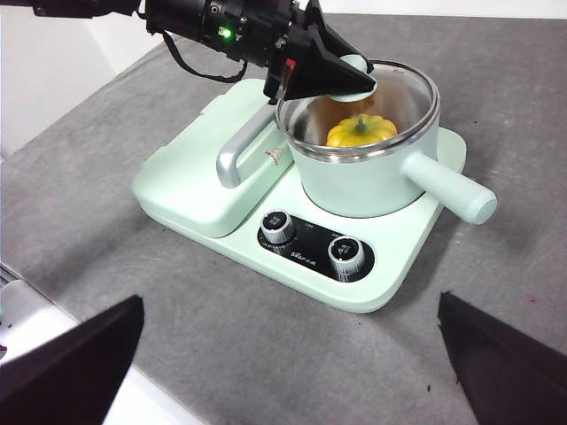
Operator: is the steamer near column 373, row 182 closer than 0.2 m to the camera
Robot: nope
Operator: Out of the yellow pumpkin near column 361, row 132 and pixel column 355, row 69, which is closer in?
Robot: Pixel column 355, row 69, by the look of it.
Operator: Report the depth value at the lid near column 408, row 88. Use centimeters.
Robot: Roughly 41.6 cm from the viewpoint.
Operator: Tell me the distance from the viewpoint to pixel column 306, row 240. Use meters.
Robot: It's roughly 0.417 m from the lens.
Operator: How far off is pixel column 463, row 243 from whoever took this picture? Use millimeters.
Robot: Depth: 434 mm.
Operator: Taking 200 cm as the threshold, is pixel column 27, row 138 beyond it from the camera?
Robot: nope
